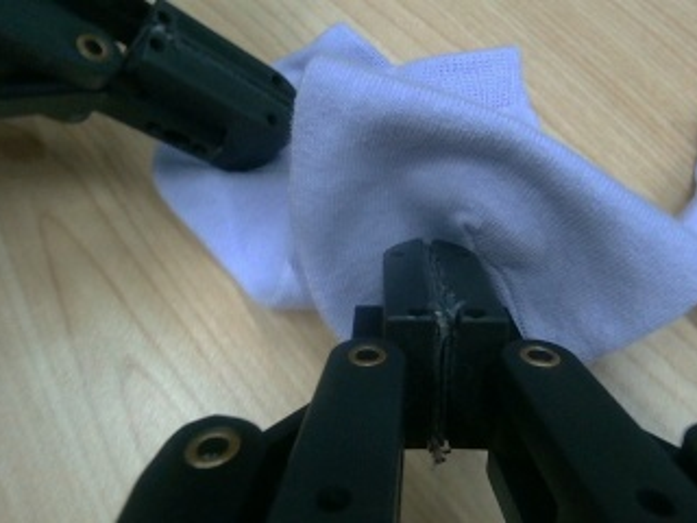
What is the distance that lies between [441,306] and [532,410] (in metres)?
0.02

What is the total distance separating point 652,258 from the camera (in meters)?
0.07

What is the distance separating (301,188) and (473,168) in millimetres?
29

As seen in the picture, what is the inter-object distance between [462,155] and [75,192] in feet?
0.35

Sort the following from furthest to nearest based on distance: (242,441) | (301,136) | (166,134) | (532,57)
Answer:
(532,57)
(166,134)
(301,136)
(242,441)

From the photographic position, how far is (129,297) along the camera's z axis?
0.392 ft

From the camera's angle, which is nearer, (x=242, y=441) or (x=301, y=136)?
(x=242, y=441)

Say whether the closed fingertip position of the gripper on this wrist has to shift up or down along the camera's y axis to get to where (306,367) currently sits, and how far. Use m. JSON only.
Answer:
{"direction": "down", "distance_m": 0.018}

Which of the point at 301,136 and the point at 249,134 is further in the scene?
the point at 249,134

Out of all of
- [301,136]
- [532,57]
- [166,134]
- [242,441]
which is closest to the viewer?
[242,441]

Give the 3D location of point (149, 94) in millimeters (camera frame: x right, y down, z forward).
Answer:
(-41, -34, 100)

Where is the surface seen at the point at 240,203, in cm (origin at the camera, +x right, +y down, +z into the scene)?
(-2.7, -1.5, 12.2)

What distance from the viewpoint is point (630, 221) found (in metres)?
0.07

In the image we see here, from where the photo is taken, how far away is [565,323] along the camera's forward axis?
3.36 inches

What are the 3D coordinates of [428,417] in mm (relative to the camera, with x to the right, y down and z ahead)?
(13, 24, 74)

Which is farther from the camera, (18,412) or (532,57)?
(532,57)

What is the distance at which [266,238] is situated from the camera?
119 millimetres

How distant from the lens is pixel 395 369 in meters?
0.06

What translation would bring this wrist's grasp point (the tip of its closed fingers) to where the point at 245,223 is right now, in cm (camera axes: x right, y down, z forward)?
(-4.2, -1.6, 0.9)

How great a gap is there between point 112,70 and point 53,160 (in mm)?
62

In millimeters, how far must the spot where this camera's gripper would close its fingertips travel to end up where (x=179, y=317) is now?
57

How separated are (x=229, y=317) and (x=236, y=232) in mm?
21

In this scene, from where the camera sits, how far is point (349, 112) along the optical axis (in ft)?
0.24

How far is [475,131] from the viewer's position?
7.2 centimetres

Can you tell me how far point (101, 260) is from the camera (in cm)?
12.4

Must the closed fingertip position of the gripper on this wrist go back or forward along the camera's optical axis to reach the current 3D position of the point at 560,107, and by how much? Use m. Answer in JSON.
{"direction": "forward", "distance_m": 0.022}
